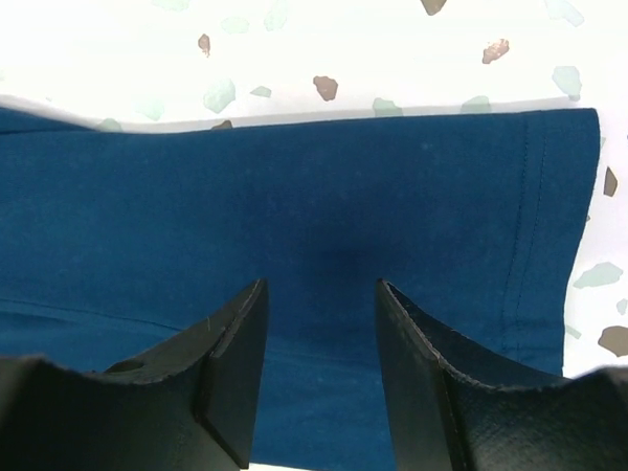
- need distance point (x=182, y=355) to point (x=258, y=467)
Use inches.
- The distance of point (x=182, y=355) from point (x=258, y=467) is about 7.7 in.
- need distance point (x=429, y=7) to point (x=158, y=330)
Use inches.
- The distance of point (x=429, y=7) from point (x=158, y=330) is about 7.1 in.
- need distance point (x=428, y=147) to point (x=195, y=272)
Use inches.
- The distance of point (x=428, y=147) from point (x=195, y=272) is about 4.4 in.
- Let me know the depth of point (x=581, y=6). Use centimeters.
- From the viewpoint of this photo, point (x=581, y=6) is 15.0 cm away.
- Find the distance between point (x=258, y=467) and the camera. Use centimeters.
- In camera coordinates, point (x=258, y=467) has a depth of 24.0 cm.
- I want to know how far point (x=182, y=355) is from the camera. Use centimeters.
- Along the camera's viewing axis, point (x=182, y=355) is 8.1 cm out.
